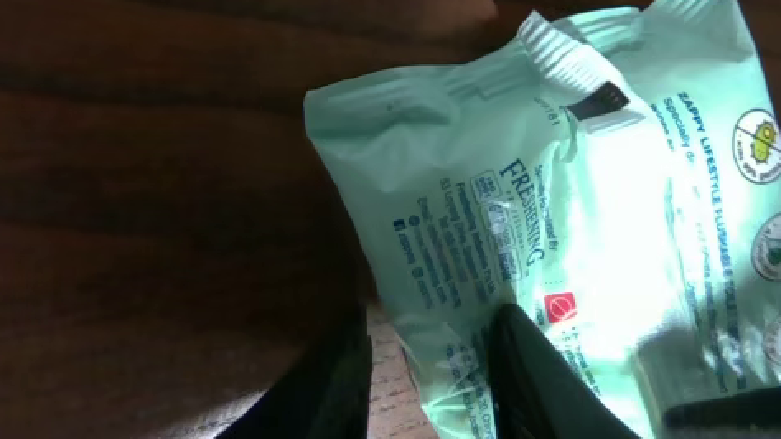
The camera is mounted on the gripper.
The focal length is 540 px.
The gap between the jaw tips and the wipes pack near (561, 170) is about 1.5 in.
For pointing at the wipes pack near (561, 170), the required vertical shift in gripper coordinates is up.
